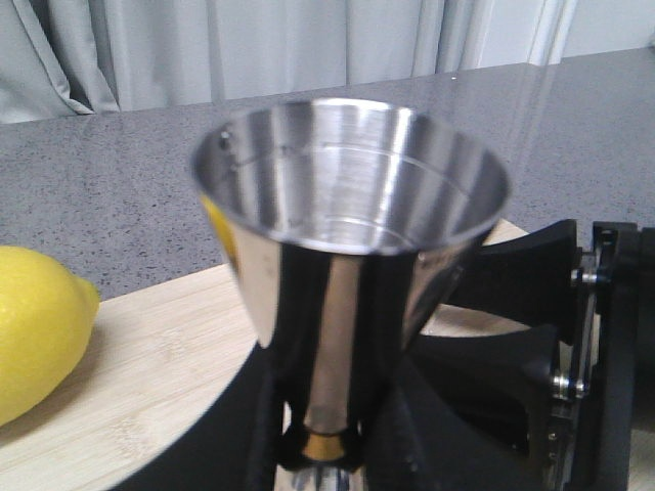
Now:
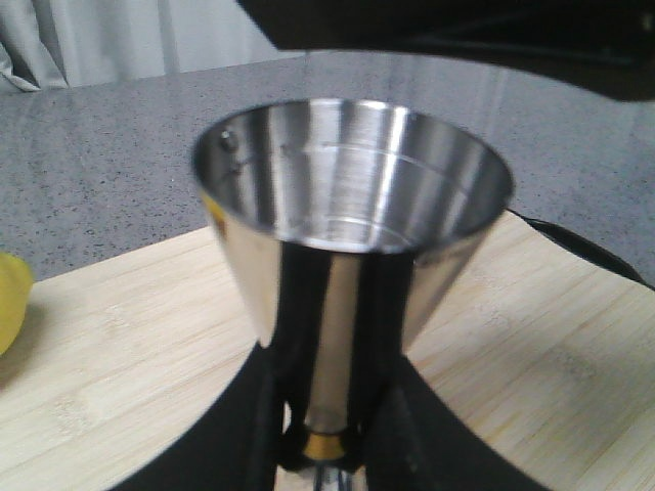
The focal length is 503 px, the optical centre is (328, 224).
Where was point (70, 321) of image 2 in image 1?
[128, 343]
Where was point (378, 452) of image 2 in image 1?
on the gripper
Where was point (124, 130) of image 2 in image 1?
[173, 154]
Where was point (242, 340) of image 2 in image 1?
hidden
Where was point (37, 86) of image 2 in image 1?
[91, 109]
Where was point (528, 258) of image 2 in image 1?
hidden
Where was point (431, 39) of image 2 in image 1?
moved
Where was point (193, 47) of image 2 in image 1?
[239, 75]
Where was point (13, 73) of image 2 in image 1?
[70, 96]
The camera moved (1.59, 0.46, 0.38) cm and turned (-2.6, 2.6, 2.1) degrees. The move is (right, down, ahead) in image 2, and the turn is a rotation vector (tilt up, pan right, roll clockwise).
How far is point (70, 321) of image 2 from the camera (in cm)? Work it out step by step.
Same point in image 1: (128, 343)
Lens distortion: small
Without the rotation = (128, 343) rotated by (2.6, -2.6, -2.1) degrees = (107, 329)
Disparity in x = 107 − 70 = 37 px
Pixels from centre = 107 − 328 = -221 px
Depth = (focal length × move right − pixels from centre × move ahead) ÷ disparity = (503 × 1.59 − (-221) × 0.38) ÷ 37 = (799.77 − (-83.98)) ÷ 37 = 883.75 ÷ 37 = 23.9 cm
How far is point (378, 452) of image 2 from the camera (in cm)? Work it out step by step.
Same point in image 1: it moves with the camera, so can't triangulate
Depth ≈ 7.2 cm
